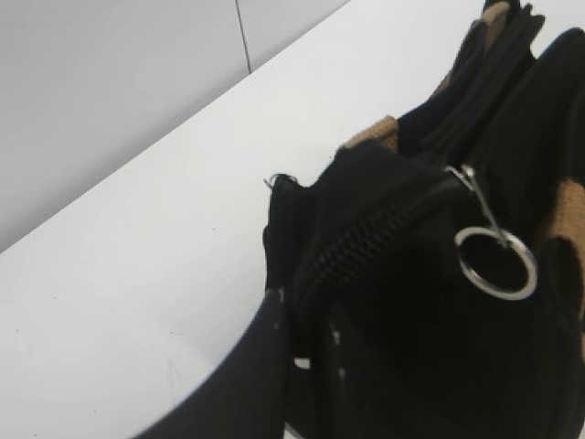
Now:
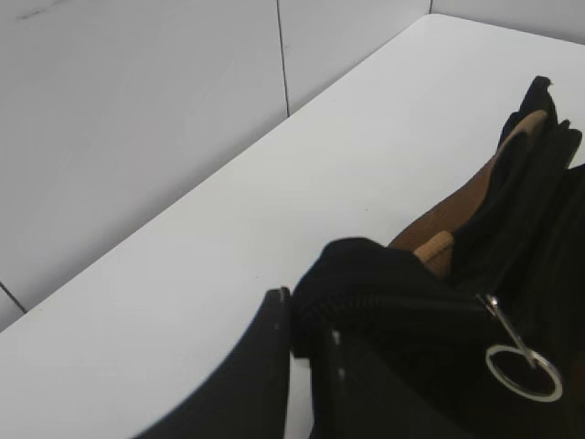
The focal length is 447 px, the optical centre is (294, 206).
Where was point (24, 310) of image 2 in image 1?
out of view
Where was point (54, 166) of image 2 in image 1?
out of view
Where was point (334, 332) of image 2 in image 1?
on the gripper
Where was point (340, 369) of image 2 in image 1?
on the gripper
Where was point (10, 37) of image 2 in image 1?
out of view
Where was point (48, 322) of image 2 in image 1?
out of view
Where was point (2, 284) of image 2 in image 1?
out of view
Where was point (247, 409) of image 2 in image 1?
on the gripper
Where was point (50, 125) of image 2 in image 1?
out of view
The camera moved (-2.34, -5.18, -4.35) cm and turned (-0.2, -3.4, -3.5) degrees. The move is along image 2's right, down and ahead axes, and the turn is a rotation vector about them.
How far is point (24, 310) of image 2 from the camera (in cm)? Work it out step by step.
Same point in image 1: out of view, so can't triangulate
Estimated depth: about 37.5 cm
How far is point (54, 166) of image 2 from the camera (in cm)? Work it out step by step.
Same point in image 1: out of view, so can't triangulate
Estimated depth: about 37.3 cm
